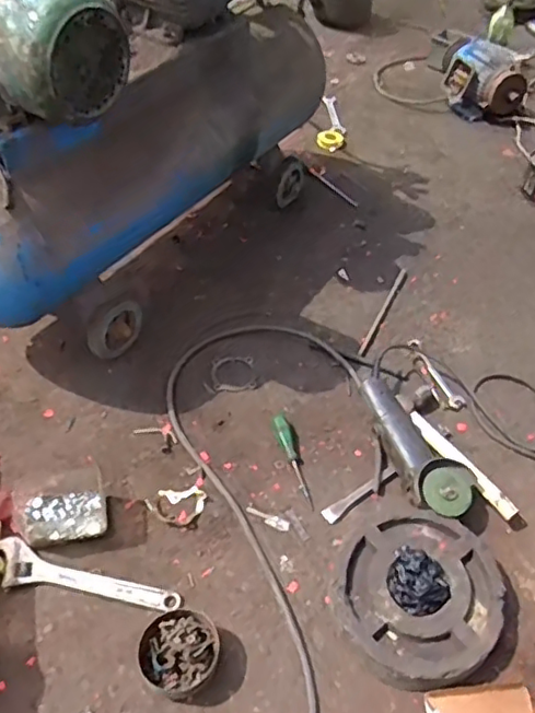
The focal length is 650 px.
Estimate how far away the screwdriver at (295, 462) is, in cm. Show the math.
Edge pixels: (272, 417), (313, 502)
Physical span across the view: about 16.1 cm
Span in the image = sqrt((313 - 272)^2 + (502 - 417)^2) = 94 px
Depth = focal length * physical span / span in the image = 650 * 16.1 / 94 = 111.3 cm
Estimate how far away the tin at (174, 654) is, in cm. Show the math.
Edge pixels: (180, 608), (180, 701)
Physical span across the view: about 12.3 cm
Span in the image = 701 - 608 = 93 px
Depth = focal length * physical span / span in the image = 650 * 12.3 / 93 = 86.0 cm
